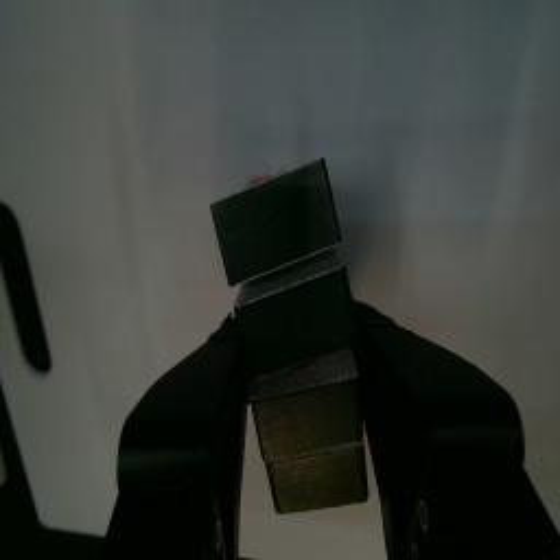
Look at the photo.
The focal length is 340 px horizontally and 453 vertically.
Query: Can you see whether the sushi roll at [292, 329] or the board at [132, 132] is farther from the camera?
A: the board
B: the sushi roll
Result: A
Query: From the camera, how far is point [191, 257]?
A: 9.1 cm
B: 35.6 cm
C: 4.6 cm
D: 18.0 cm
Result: D
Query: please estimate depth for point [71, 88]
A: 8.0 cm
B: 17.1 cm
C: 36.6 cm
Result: B
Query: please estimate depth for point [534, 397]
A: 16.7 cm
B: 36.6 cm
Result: A
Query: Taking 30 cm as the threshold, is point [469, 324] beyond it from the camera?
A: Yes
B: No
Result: B
